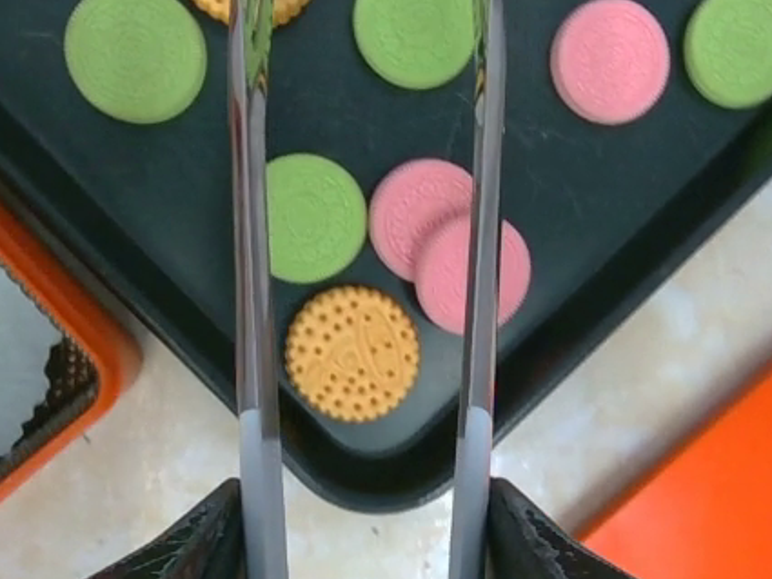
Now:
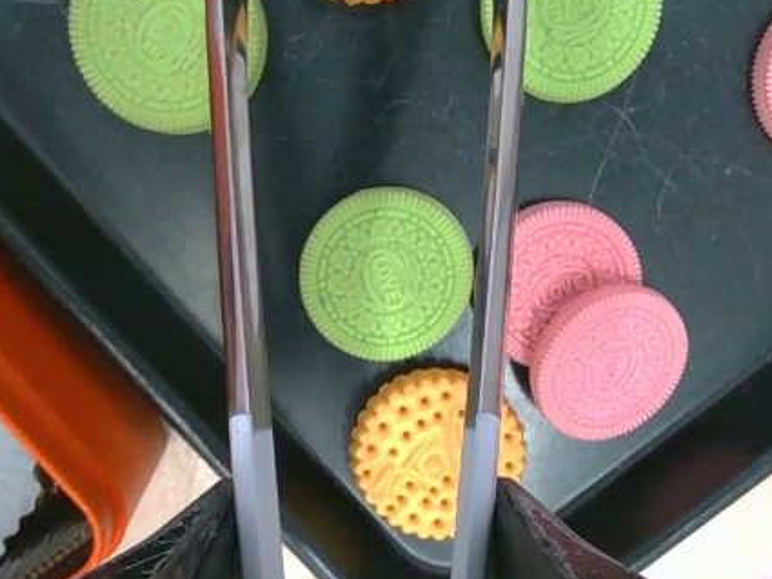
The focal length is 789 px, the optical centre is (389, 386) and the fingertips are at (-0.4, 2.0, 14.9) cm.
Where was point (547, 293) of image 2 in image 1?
[422, 225]
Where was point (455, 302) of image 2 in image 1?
[354, 233]
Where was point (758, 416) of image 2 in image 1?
[588, 307]
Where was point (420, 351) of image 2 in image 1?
[333, 273]
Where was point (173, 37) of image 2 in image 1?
[140, 53]
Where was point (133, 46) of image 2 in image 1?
[111, 63]
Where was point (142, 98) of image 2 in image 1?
[118, 97]
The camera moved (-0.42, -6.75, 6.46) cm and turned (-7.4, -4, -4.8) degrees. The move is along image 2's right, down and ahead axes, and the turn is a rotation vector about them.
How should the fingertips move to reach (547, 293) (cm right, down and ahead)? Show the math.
Match in image 1: (422, 225)
Lens distortion: small
Without the rotation = (422, 225) rotated by (7.4, 4, 4.8) degrees = (498, 120)
Shift in y = 120 - 293 = -173 px
Pixels from centre = 120 - 386 = -266 px
Depth = (focal length * move down - pixels from centre * move ahead) / shift = (789 * (-6.75) - (-266) * 6.46) / (-173) = (-5325.75 - (-1718.36)) / (-173) = -3607.39 / (-173) = 20.9 cm
Right of the camera = (x - centre x) * depth / focal length = (547 - 389) * 20.9 / 789 = 4.2 cm
Down from the camera = (y - centre y) * depth / focal length = (293 - 386) * 20.9 / 789 = -2.5 cm
From the fingertips = (right, down, depth) - fingertips = (4.2, -2.5, 20.9) - (-0.4, 2.0, 14.9) = (4.6, -4.5, 6.0) cm
Would closing now pinch that exact spot? no
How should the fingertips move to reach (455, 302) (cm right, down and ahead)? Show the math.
Match in image 1: (354, 233)
Lens distortion: small
Without the rotation = (354, 233) rotated by (7.4, 4, 4.8) degrees = (427, 124)
Shift in y = 124 - 302 = -178 px
Pixels from centre = 124 - 386 = -262 px
Depth = (focal length * move down - pixels from centre * move ahead) / shift = (789 * (-6.75) - (-262) * 6.46) / (-178) = (-5325.75 - (-1692.52)) / (-178) = -3633.23 / (-178) = 20.4 cm
Right of the camera = (x - centre x) * depth / focal length = (455 - 389) * 20.4 / 789 = 1.7 cm
Down from the camera = (y - centre y) * depth / focal length = (302 - 386) * 20.4 / 789 = -2.2 cm
From the fingertips = (right, down, depth) - fingertips = (1.7, -2.2, 20.4) - (-0.4, 2.0, 14.9) = (2.1, -4.2, 5.5) cm
Would closing now pinch that exact spot? no
